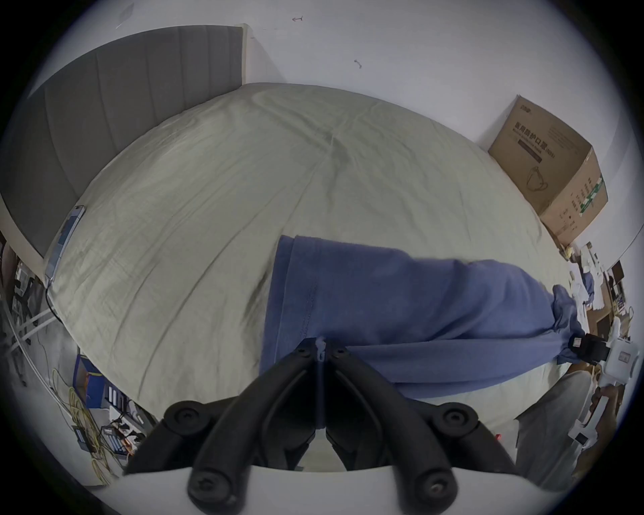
Query: What's the distance to the spot at pixel (322, 136) from the camera position? A rough figure will do.
Result: About 31 cm from the camera.
Query: Give me the depth of the spot at pixel (270, 324). A rough figure will do.
Result: Roughly 13 cm from the viewpoint.
Query: How far is the spot at pixel (321, 366) from me, looking through this camera? A rough figure will do.
Result: Somewhere near 9 cm.
Query: Figure out the depth difference between the spot at pixel (208, 157) and the closer spot at pixel (172, 235)
A rough figure will do.
Result: The spot at pixel (208, 157) is farther by 8 cm.
